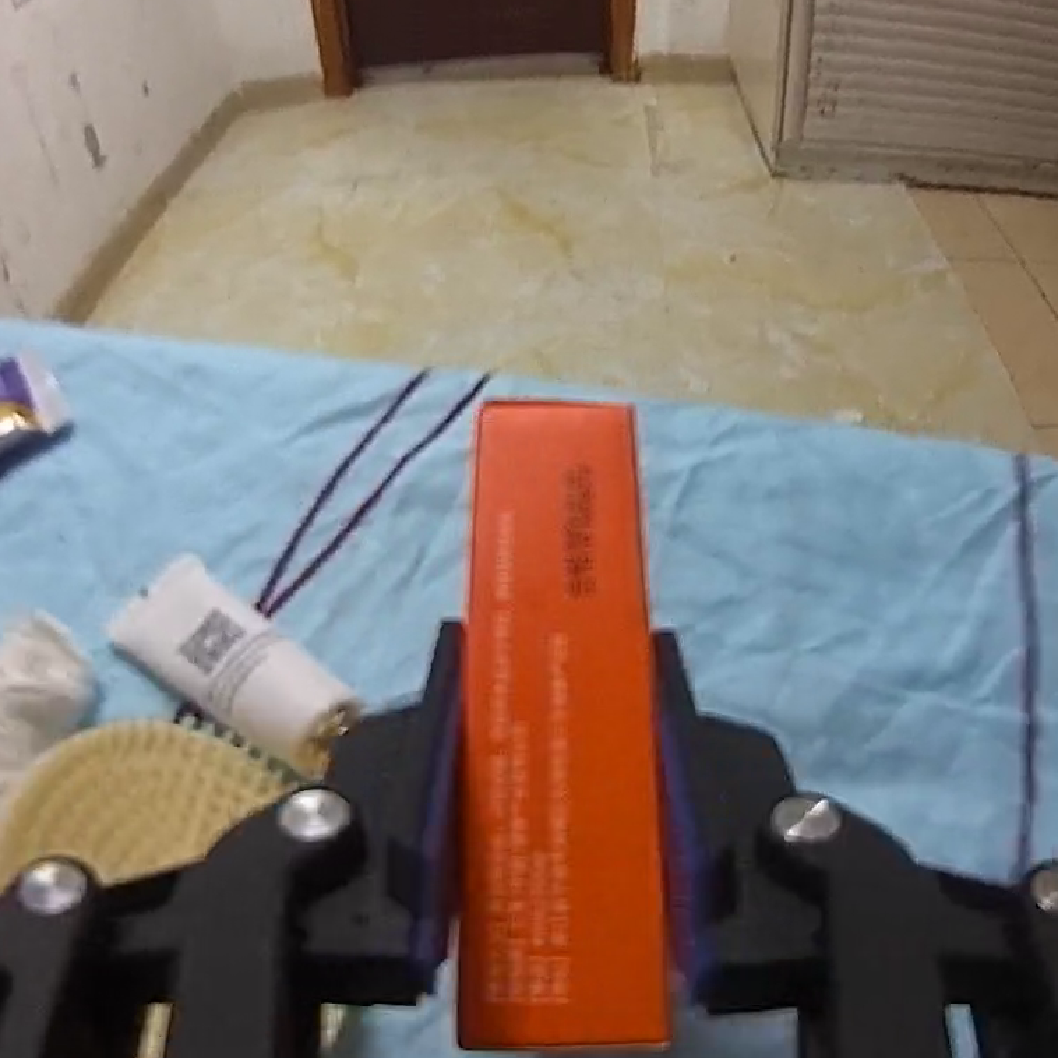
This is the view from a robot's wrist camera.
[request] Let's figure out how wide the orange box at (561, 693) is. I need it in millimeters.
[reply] 22
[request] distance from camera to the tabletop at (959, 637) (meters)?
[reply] 0.163
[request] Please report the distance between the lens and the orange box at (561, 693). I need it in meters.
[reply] 0.099
